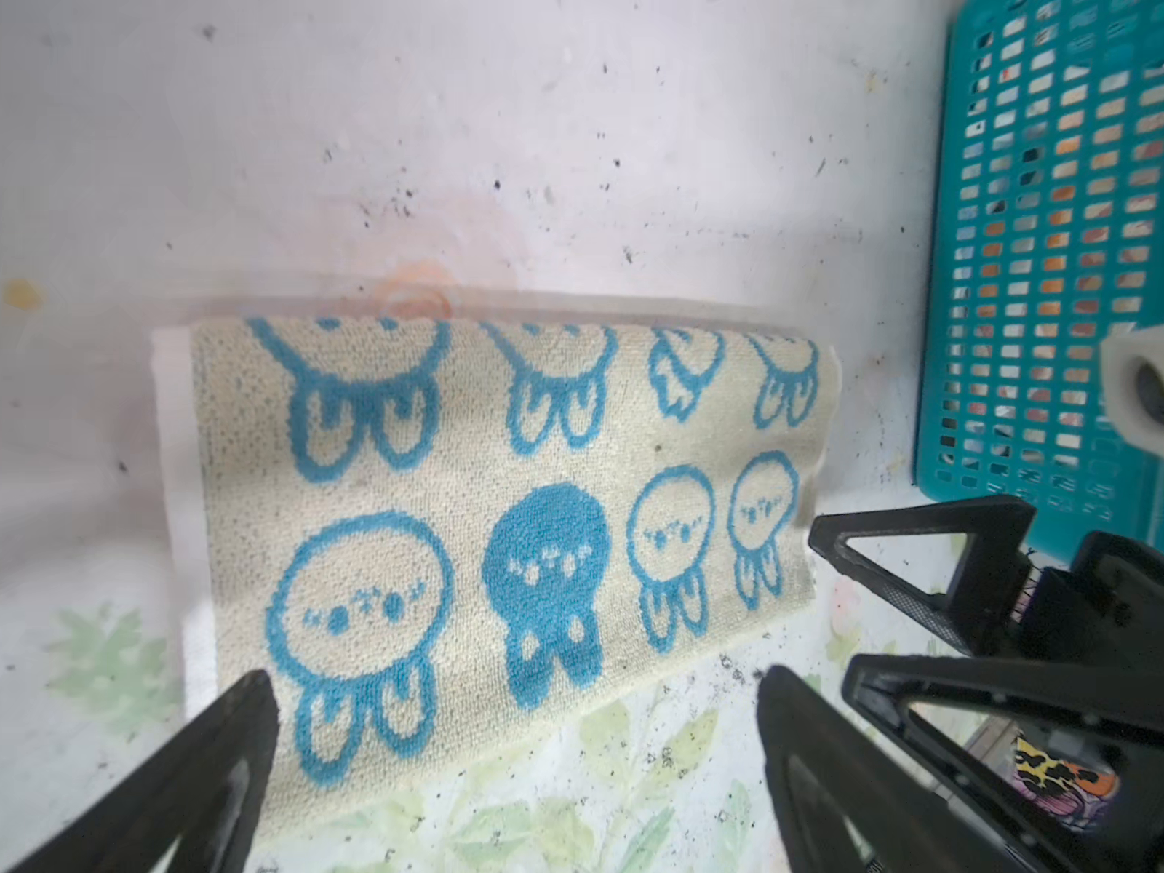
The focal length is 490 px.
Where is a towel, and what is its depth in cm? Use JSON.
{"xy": [505, 516], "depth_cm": 15.4}
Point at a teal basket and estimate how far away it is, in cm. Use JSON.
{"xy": [1083, 89], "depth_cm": 23.6}
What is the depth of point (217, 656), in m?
0.118
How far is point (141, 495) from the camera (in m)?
0.119
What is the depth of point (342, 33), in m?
0.129
